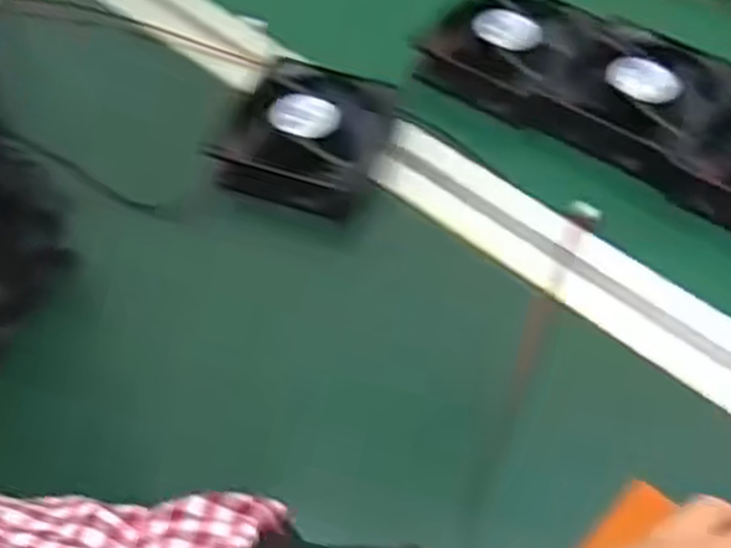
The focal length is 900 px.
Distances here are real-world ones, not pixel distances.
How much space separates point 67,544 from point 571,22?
392mm

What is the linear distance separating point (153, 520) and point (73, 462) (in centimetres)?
25.6

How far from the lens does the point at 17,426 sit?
47.3cm

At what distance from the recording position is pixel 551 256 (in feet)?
1.397

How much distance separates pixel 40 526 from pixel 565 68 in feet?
1.177

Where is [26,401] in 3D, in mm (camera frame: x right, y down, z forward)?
(-179, 68, 470)

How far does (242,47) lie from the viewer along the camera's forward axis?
20.99 inches

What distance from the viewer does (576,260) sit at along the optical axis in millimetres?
427

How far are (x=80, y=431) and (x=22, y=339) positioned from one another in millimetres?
68

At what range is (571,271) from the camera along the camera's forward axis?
1.388 ft

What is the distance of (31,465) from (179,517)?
257mm

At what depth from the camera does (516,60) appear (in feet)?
1.639

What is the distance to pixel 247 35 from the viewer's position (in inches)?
21.58

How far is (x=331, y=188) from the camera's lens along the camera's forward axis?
454 millimetres

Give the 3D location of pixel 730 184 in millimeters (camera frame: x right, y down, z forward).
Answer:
(175, -43, 440)

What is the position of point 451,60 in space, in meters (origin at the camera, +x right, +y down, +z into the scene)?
(0.047, -0.118, 0.506)

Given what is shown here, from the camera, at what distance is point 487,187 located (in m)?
0.456
